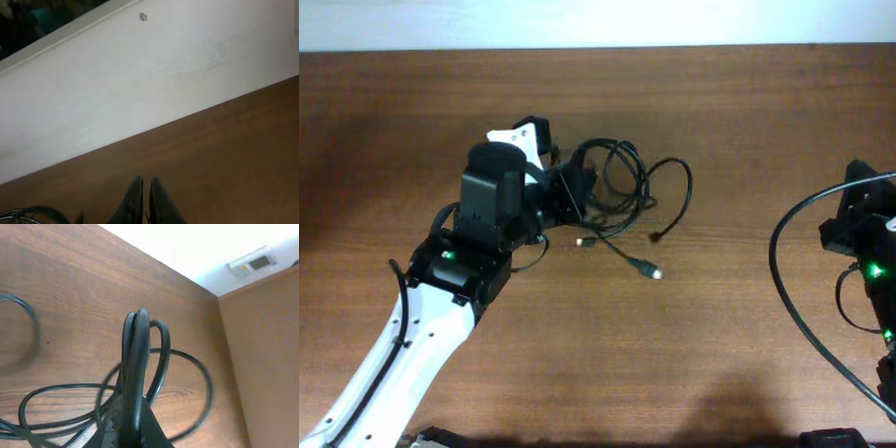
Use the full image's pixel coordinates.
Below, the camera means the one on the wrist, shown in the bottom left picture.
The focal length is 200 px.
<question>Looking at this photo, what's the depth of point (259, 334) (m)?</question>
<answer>0.863m.</answer>
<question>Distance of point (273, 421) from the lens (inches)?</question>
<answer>31.0in.</answer>
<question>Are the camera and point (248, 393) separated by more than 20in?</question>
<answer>Yes.</answer>
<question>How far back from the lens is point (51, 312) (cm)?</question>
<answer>33.4cm.</answer>
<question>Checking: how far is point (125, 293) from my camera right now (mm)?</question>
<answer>491mm.</answer>
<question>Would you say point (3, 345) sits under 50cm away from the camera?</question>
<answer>Yes.</answer>
